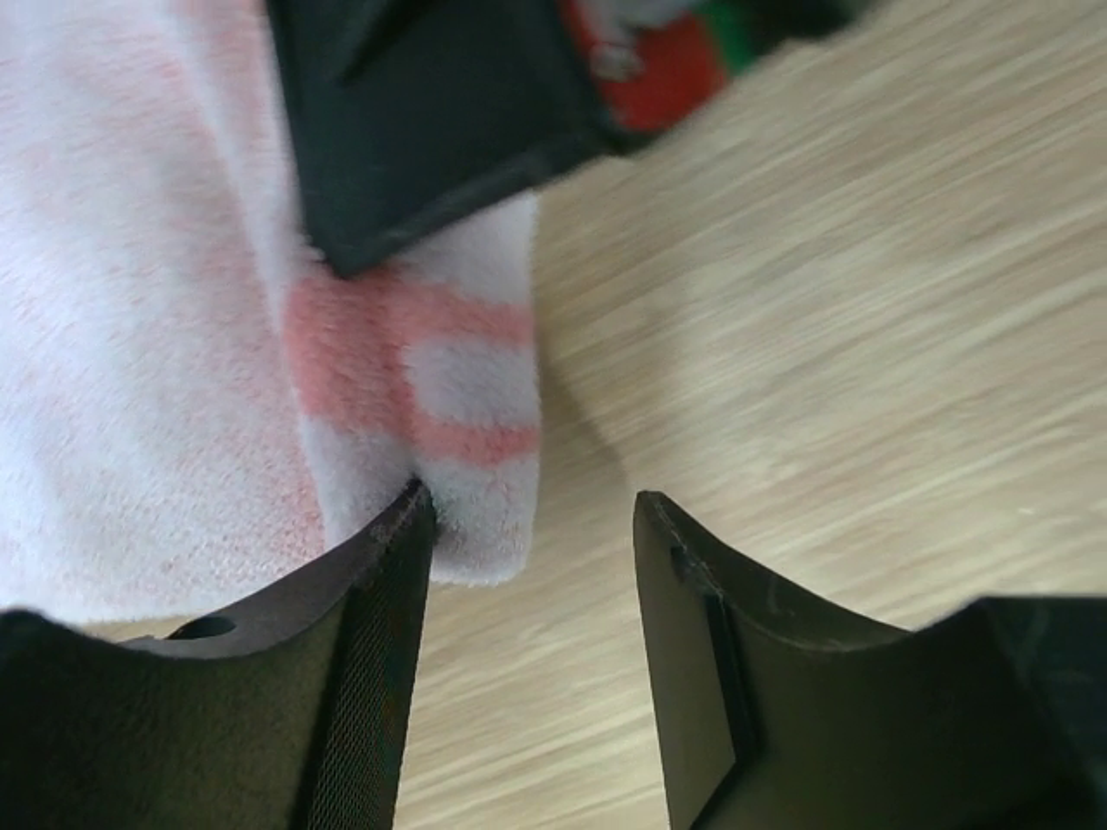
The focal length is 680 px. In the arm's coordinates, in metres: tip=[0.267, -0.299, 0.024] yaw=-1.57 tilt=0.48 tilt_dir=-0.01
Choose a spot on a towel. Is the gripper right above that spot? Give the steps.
Towel: pixel (217, 405)
Where the gripper would land: (539, 502)
Error right in the image: about -0.066 m
Error up in the image: about 0.023 m
Image right, in the arm's axes = (cos(yaw), sin(yaw)) = (cos(-1.57), sin(-1.57)) = (0.001, -1.000)
Image up, in the arm's axes = (-sin(yaw), cos(yaw)) = (1.000, 0.001)
Move = error right * image right + error up * image up = -0.066 * (0.001, -1.000) + 0.023 * (1.000, 0.001) = (0.023, 0.066) m
Target = tip + move = (0.267, -0.299) + (0.023, 0.066) = (0.290, -0.233) m
Length of the move = sqrt(0.023^2 + 0.066^2) = 0.070 m
Lined up (within 0.02 m)? 0.070 >= 0.02, so no
